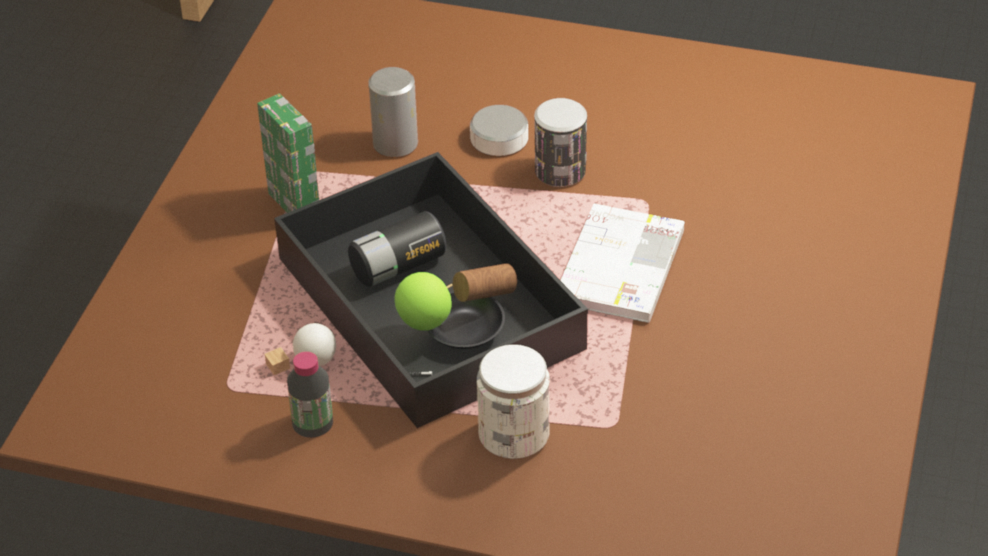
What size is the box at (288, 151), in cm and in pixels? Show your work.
True span: about 16.1 cm
Opposite edges: (282, 95), (296, 209)
Apparent span = sqrt((296 - 282)^2 + (209 - 95)^2) = 115 px
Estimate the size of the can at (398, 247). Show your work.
True span: about 13.3 cm
Opposite edges: (352, 268), (442, 229)
Apparent span = sqrt((442 - 352)^2 + (268 - 229)^2) = 98 px
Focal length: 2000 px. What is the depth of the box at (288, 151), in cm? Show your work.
Depth = focal length * true span / apparent span = 2000 * 16.1 / 115 = 280.0 cm
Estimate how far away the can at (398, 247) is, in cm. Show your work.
Depth = focal length * true span / apparent span = 2000 * 13.3 / 98 = 271.4 cm
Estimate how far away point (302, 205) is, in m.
2.808
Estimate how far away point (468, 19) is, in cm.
318.3
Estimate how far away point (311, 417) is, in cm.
250.9
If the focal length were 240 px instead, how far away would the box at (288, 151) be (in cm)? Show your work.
Depth = focal length * true span / apparent span = 240 * 16.1 / 115 = 33.6 cm
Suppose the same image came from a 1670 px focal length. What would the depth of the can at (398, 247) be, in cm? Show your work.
Depth = focal length * true span / apparent span = 1670 * 13.3 / 98 = 226.6 cm
